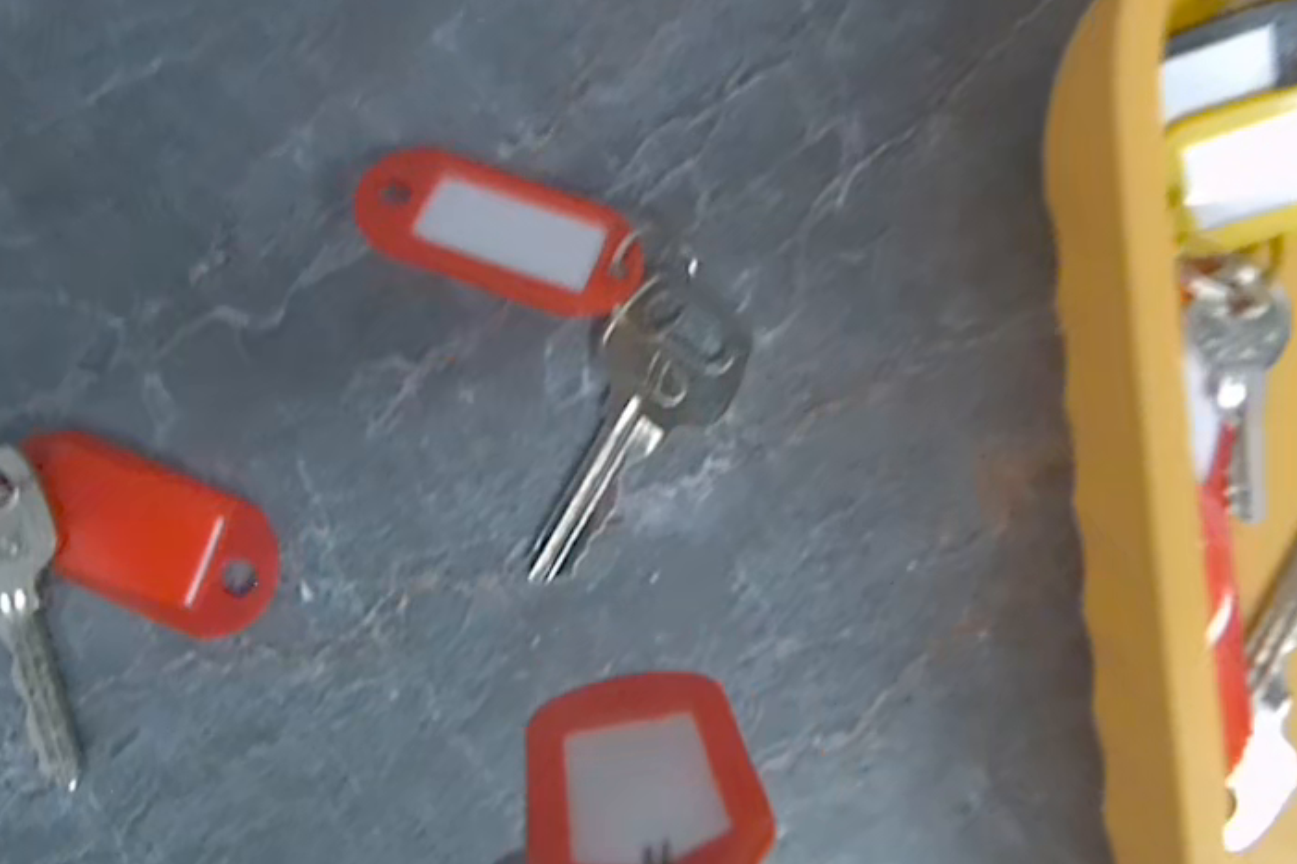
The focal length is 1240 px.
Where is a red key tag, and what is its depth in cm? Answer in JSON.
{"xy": [163, 543], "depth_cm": 20.6}
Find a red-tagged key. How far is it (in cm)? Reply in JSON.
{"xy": [446, 211], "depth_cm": 20.4}
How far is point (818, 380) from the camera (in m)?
0.211
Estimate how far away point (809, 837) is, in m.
0.206
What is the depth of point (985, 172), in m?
0.213
